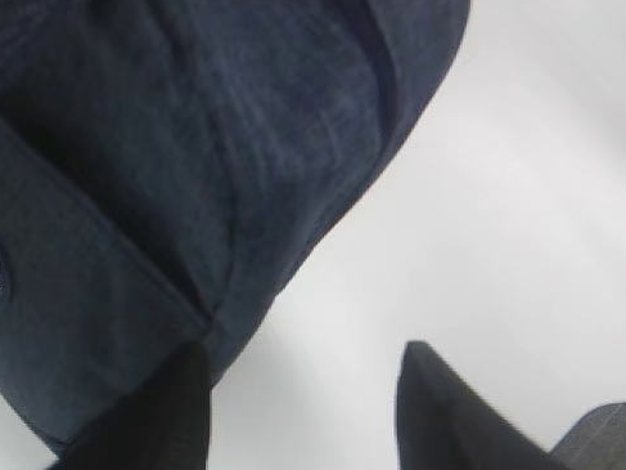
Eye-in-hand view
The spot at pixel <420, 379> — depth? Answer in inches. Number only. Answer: 4.0
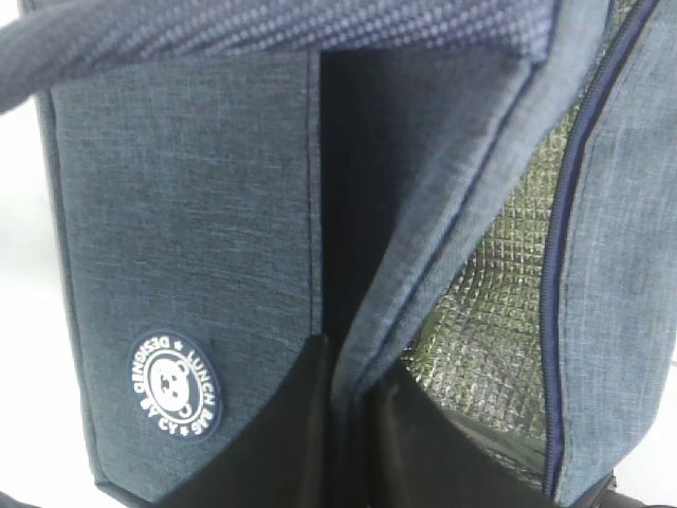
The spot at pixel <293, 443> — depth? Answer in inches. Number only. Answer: 3.0
